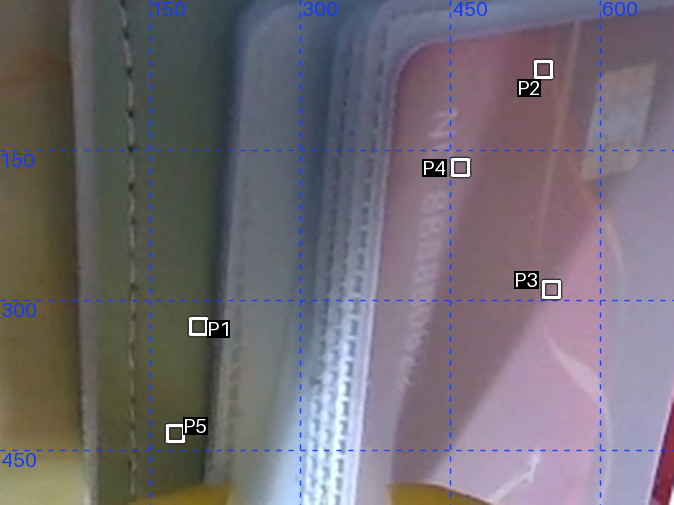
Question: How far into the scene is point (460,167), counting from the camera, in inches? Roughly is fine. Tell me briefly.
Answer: About 3 inches.

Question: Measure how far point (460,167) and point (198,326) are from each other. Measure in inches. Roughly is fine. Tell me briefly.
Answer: Approximately 1 inch.

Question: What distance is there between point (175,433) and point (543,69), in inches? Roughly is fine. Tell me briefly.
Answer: About 2 inches.

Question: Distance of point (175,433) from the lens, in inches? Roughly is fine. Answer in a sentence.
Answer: Point (175,433) sits about 4 inches away.

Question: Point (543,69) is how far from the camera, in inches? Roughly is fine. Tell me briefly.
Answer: Approximately 3 inches.

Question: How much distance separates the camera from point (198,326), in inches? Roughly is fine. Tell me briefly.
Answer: Around 3 inches.

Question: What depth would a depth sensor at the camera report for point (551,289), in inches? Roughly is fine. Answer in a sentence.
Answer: It's 4 inches away.

